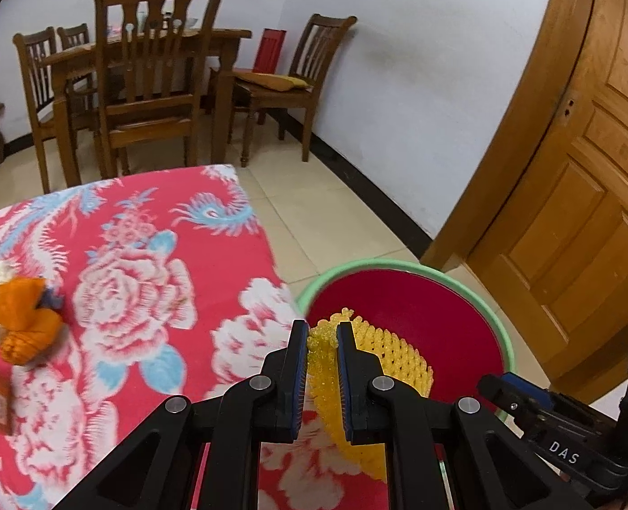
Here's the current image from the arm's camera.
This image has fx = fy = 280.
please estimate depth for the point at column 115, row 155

Around 77.2 cm

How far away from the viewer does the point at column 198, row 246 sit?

Around 24.7 cm

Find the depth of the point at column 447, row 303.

Around 32.4 cm

